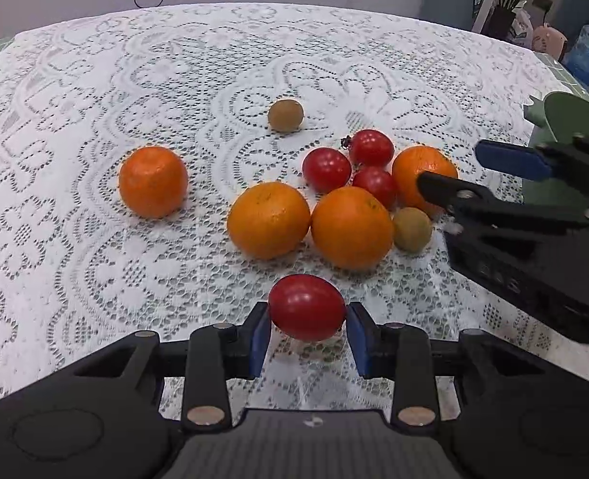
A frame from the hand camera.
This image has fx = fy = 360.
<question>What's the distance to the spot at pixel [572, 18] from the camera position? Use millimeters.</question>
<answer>About 1521 mm.</answer>
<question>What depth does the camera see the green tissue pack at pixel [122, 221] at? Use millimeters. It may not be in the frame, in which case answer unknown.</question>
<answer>unknown</answer>
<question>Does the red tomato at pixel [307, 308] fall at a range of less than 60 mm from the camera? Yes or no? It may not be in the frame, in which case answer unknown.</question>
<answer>No.</answer>
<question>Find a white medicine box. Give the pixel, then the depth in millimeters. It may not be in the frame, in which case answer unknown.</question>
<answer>unknown</answer>
